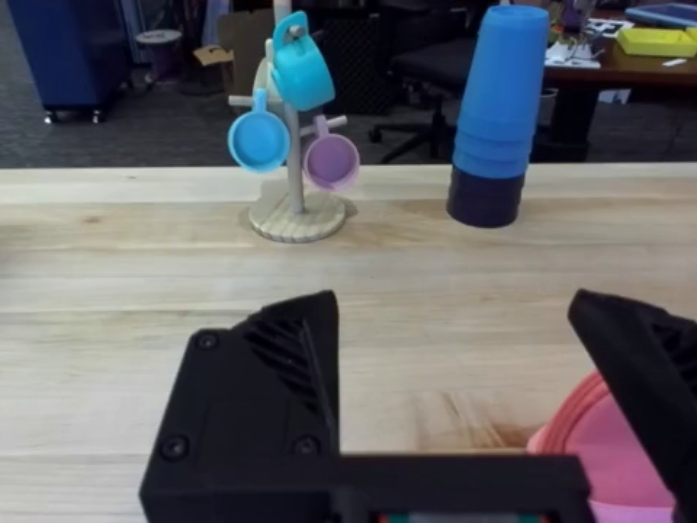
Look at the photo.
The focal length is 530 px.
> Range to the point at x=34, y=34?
~270.7 centimeters
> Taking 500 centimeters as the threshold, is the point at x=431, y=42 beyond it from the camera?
No
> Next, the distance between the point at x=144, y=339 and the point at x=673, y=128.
~340.4 centimeters
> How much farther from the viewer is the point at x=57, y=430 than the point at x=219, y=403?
~23.1 centimeters
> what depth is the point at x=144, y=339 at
~41.0 centimeters
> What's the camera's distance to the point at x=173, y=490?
~9.2 centimeters
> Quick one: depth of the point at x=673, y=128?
~304.5 centimeters
